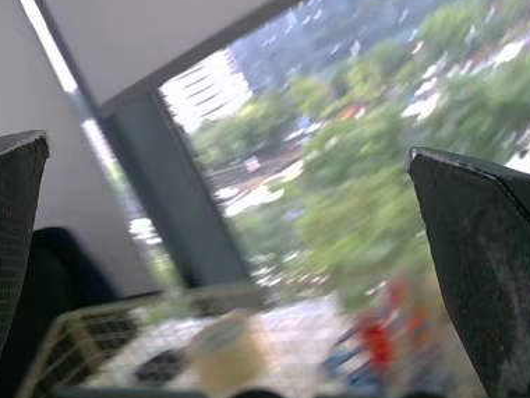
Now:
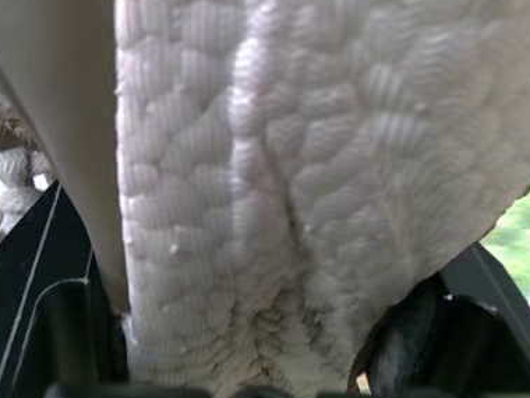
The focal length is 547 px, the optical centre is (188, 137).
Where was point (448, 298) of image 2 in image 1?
on the gripper
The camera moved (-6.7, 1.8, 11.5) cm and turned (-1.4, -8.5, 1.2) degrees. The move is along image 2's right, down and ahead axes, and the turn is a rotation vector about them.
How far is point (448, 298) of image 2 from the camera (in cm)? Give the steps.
In image 1: it moves with the camera, so can't triangulate
Depth by eye ≈ 6.4 cm
